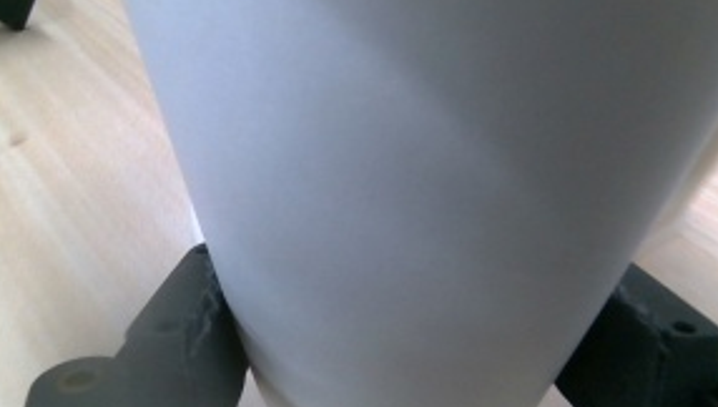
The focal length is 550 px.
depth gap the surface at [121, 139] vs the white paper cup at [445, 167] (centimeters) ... 14
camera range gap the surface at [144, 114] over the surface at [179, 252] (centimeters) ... 4
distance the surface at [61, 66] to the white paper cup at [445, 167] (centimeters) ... 21
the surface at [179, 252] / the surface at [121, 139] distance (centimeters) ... 5
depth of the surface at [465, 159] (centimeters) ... 4
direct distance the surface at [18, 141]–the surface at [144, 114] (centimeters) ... 4
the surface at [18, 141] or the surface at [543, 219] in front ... surface at [543, 219]
